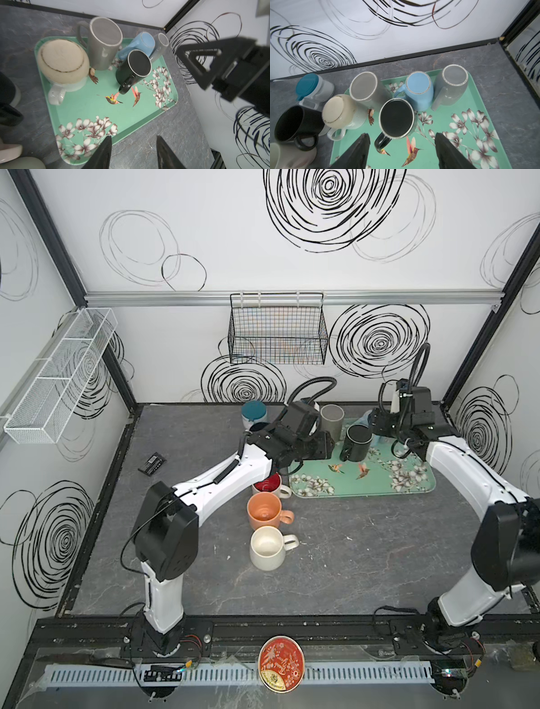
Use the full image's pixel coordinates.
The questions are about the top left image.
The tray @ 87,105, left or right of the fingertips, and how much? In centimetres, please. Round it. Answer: 13 centimetres to the left
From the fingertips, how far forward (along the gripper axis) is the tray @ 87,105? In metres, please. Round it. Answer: 0.15 metres
